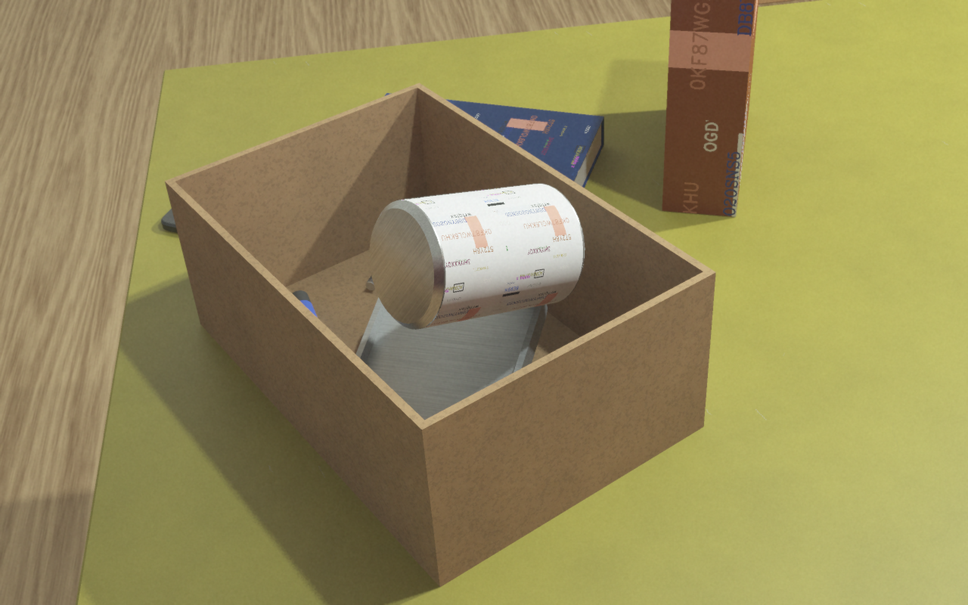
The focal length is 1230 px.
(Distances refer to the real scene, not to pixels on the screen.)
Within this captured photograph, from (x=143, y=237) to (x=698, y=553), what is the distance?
20.20 inches

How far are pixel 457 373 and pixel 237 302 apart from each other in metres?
0.147

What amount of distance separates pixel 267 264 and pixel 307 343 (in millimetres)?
197

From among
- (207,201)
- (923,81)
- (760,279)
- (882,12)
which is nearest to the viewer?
(207,201)

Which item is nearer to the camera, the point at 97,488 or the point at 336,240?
the point at 97,488

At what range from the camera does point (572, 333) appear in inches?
33.12

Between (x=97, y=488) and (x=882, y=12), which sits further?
(x=882, y=12)

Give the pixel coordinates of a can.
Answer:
[475,254]

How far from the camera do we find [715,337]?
834 mm

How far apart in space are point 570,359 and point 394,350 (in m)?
0.180

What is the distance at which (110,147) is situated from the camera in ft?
8.277

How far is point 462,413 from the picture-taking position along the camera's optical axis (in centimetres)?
61.8

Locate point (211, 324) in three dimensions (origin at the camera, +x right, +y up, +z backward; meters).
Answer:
(-0.188, -0.015, -0.852)

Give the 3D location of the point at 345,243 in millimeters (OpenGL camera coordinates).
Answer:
(-103, 43, -914)

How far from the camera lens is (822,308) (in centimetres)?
85.3

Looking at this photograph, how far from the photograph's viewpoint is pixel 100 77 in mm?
2772

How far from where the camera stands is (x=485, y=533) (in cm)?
68.0

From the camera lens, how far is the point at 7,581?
1.632 m
